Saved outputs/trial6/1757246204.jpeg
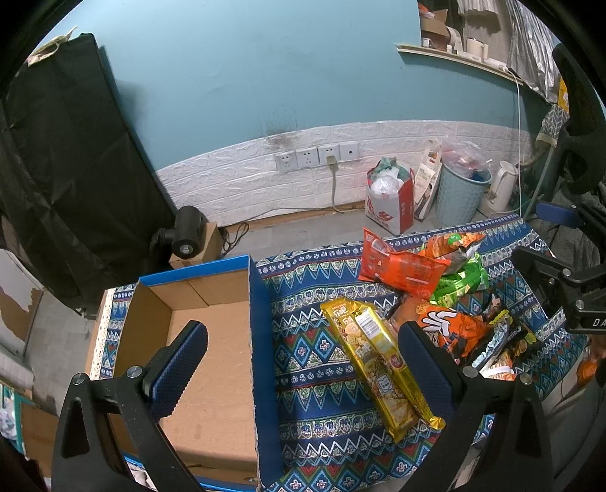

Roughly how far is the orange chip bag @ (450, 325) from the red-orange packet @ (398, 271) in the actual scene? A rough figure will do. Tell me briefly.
Approximately 111 mm.
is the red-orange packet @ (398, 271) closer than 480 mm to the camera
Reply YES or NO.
YES
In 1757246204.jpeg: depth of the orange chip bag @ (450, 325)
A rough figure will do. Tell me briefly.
Maybe 237 mm.
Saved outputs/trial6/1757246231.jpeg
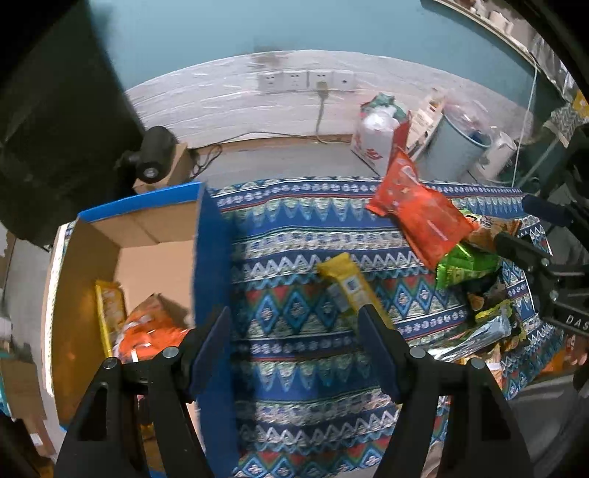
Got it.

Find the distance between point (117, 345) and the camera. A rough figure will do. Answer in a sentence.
The depth is 146 mm.
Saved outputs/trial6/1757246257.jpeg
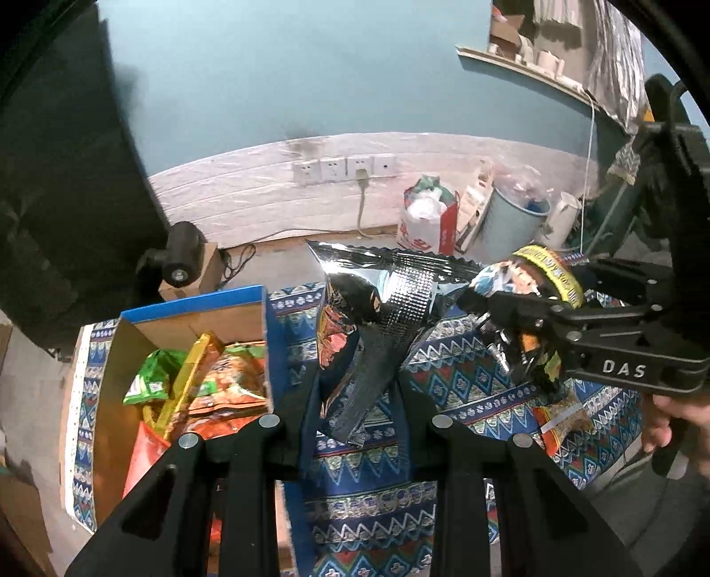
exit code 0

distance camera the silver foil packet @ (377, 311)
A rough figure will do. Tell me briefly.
83 mm.
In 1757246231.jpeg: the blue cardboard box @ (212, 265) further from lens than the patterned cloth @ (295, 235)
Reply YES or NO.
NO
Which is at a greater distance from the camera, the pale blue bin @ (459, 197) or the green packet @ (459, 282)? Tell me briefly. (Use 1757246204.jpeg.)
The pale blue bin.
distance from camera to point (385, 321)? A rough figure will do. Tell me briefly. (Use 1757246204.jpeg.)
Depth: 280 mm.
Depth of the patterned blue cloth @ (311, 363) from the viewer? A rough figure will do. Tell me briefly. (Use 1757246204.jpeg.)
Looks like 302 mm.
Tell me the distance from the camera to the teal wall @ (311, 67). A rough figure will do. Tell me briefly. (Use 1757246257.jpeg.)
524 mm.
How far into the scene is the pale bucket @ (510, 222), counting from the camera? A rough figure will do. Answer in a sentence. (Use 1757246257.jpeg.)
That's 800 mm.
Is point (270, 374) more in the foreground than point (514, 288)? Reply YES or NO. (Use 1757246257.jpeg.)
NO
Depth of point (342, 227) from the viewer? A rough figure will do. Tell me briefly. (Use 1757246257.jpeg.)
Approximately 998 mm.
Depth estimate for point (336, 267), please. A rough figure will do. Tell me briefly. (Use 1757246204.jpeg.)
403 mm from the camera.
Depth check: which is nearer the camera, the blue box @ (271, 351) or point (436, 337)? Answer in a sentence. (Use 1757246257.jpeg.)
It's the blue box @ (271, 351).
